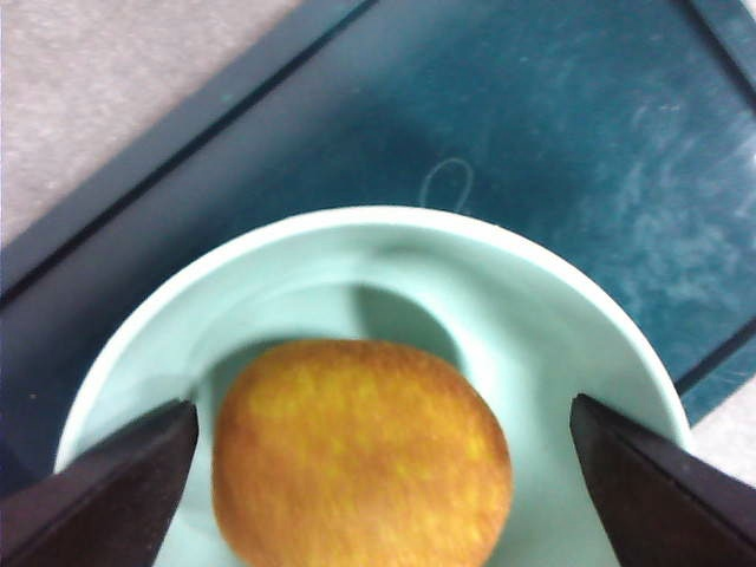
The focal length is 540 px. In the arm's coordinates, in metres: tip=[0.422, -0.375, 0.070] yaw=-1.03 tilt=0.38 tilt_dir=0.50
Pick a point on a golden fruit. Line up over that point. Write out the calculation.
Golden fruit: pixel (360, 454)
Where the gripper would land: (391, 413)
Gap right in the picture ≈ -0.007 m
Gap up in the picture ≈ -0.005 m
Picture right, in the arm's axes = (cos(yaw), sin(yaw)) = (cos(-1.03), sin(-1.03)) = (0.515, -0.857)
Picture up, in the arm's axes = (-sin(yaw), cos(yaw)) = (0.857, 0.515)
Move = gap right × picture right + gap up × picture up = -0.007 × (0.515, -0.857) + (-0.005) × (0.857, 0.515) = (-0.008, 0.003) m
Goal = tip + move = (0.422, -0.375) + (-0.008, 0.003) = (0.414, -0.372) m
Length of the move = √((-0.008)² + 0.003²) = 0.009 m
Lined up before moving (within 0.02 m)? 0.009 < 0.02, so yes
